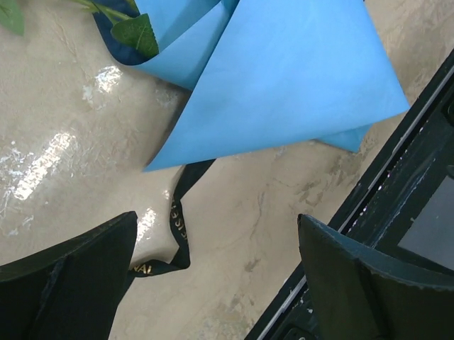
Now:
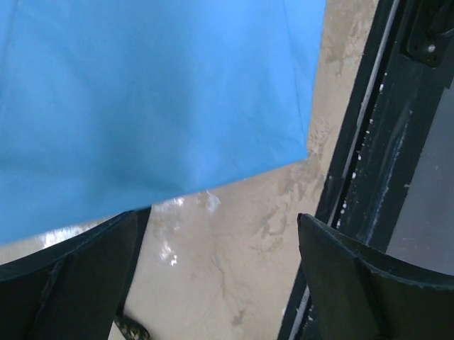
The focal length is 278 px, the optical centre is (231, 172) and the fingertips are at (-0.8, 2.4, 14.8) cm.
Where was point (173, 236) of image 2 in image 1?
[243, 158]
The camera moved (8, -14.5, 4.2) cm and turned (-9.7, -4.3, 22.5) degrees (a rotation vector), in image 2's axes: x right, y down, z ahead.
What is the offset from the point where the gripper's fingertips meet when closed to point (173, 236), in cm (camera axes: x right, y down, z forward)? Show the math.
Same point in image 1: (243, 158)
Lens distortion: small
With the camera's turn undone = (243, 158) rotated by (9.7, 4.3, -22.5) degrees = (248, 103)
Parallax in y = 103 − 236 = -133 px
Pixels from centre = 103 − 172 = -69 px
Depth = (focal length × move down − pixels from centre × move ahead) ÷ parallax = (278 × (-14.5) − (-69) × 4.2) ÷ (-133) = (-4031 − (-289.8)) ÷ (-133) = -3741.2 ÷ (-133) = 28.1 cm
Right of the camera = (x − centre x) × depth ÷ focal length = (173 − 231) × 28.1 ÷ 278 = -5.9 cm
Down from the camera = (y − centre y) × depth ÷ focal length = (236 − 172) × 28.1 ÷ 278 = 6.5 cm
From the fingertips = (right, down, depth) − fingertips = (-5.9, 6.5, 28.1) − (-0.8, 2.4, 14.8) = (-5.1, 4.1, 13.3) cm
Between the fingers? no
